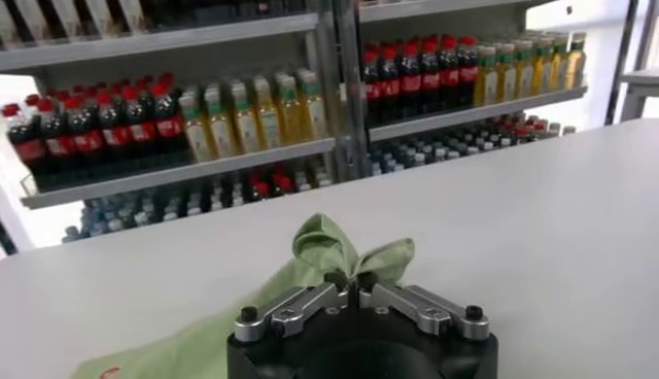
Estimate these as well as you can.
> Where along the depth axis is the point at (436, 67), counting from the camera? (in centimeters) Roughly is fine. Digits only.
109
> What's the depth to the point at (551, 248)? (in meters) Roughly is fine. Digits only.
0.36
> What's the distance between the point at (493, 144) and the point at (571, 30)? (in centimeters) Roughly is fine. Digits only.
113
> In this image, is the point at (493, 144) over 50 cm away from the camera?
Yep
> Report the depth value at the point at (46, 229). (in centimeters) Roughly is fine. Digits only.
148
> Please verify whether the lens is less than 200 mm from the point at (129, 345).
Nope
